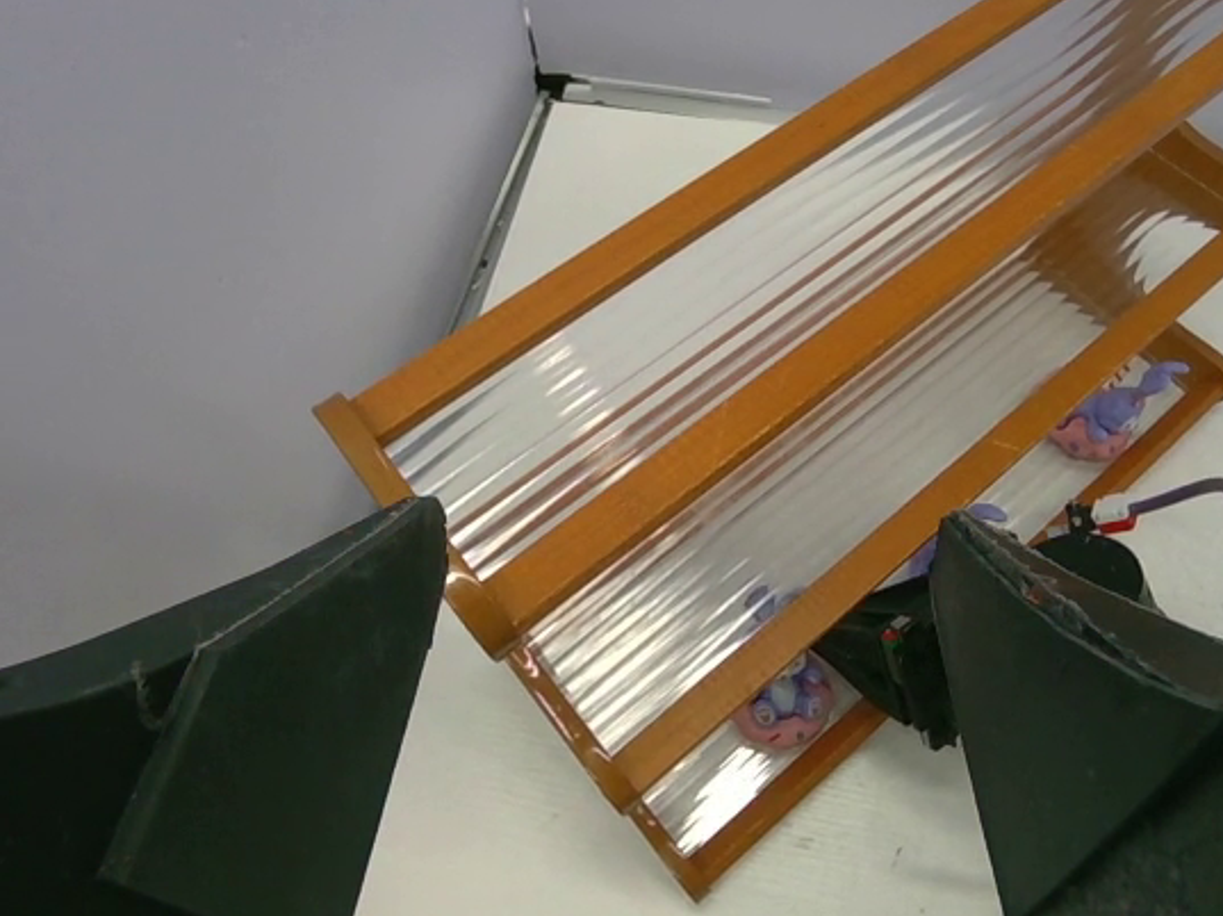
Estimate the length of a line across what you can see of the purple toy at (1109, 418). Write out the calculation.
Real span ≈ 9.0 cm
Endpoints: (1071, 454), (1172, 361)
Span in pixels = √((1172 − 1071)² + (454 − 361)²) = 137 px
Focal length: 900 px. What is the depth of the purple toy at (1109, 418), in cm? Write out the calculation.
Depth = focal length × real span ÷ span in pixels = 900 × 9.0 ÷ 137 = 59.1 cm
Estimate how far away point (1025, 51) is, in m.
0.404
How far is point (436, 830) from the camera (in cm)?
50.9
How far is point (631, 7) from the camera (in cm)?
74.5
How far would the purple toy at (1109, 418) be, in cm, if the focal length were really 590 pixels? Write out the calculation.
Depth = focal length × real span ÷ span in pixels = 590 × 9.0 ÷ 137 = 38.8 cm
